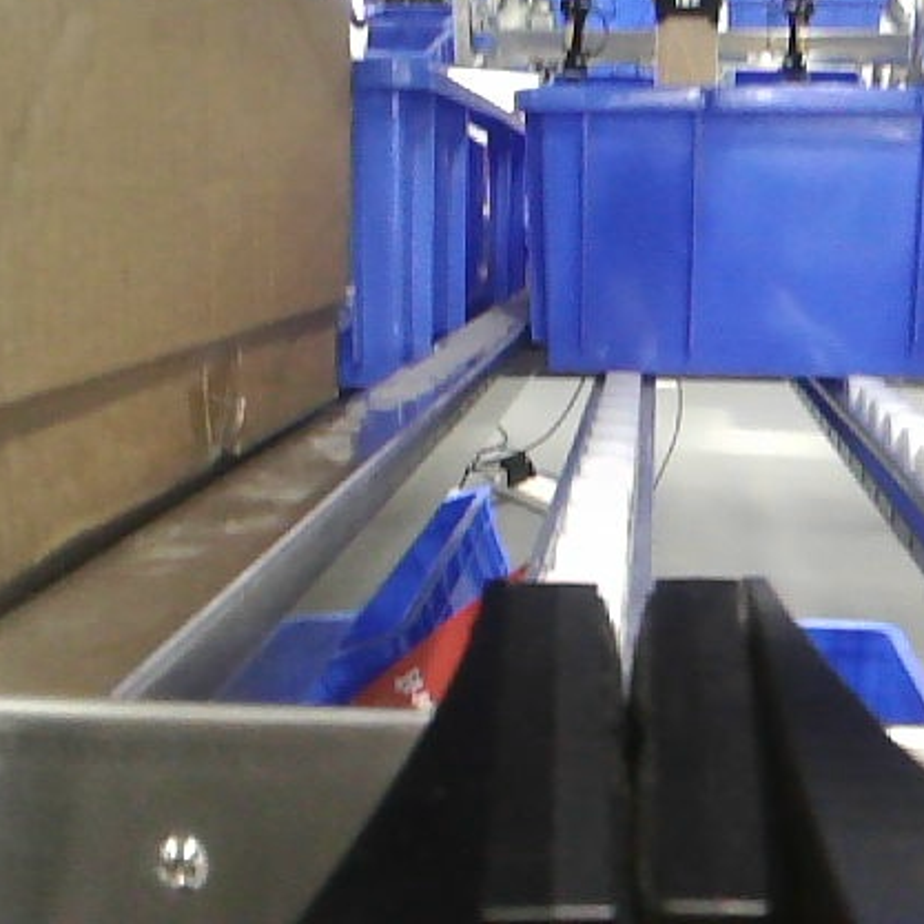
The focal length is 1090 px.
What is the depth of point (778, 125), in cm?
65.0
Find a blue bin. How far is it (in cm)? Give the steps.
Location: (805, 224)
Edges: (815, 375), (818, 82)
Apparent span = √((818 − 815)² + (375 − 82)²) = 293 px
True span ≈ 17.6 cm
Depth = focal length × true span ÷ apparent span = 1090 × 17.6 ÷ 293 = 65.5 cm
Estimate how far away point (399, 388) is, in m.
0.47
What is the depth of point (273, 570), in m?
0.30
